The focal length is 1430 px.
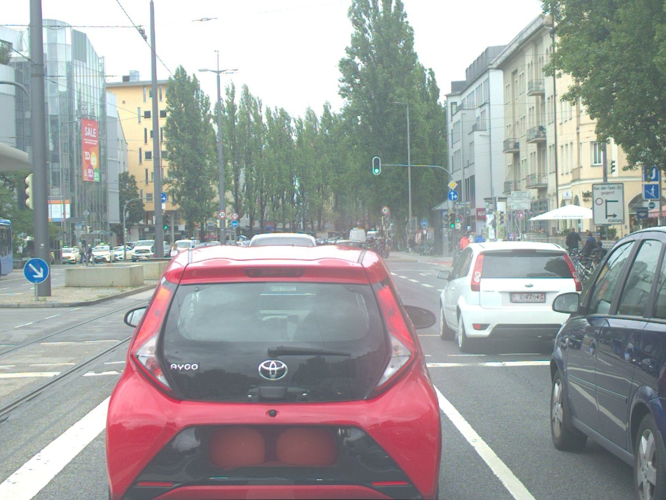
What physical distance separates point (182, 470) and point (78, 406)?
6.33 meters

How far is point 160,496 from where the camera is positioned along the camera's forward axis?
6396 millimetres

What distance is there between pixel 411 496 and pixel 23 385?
8.78m

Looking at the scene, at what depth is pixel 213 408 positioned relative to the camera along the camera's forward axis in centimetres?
650

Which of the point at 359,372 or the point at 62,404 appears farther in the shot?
the point at 62,404

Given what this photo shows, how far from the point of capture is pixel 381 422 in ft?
21.3

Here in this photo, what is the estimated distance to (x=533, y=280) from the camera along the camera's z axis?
1786 centimetres

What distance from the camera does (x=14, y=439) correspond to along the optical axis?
10560 mm

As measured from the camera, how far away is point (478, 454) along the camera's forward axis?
9.98 meters

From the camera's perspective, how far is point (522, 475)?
9141 mm

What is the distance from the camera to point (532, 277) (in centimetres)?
1778

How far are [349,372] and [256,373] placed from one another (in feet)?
1.41

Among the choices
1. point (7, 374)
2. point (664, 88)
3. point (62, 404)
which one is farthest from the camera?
point (664, 88)

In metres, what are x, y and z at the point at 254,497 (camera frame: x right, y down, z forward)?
(-0.35, 1.11, 6.47)

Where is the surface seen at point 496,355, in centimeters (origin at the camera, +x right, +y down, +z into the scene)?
(208, 134, 1825)

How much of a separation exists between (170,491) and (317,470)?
669 millimetres

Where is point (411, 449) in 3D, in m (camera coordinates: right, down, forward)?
(0.35, 0.90, 6.45)

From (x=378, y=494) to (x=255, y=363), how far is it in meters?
0.81

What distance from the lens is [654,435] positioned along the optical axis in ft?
24.7

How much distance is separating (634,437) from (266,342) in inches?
74.1

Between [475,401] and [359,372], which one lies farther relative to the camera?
[475,401]

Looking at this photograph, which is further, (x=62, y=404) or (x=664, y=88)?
(x=664, y=88)

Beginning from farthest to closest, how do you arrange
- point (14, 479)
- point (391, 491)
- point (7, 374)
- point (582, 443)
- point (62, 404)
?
point (7, 374) → point (62, 404) → point (582, 443) → point (14, 479) → point (391, 491)
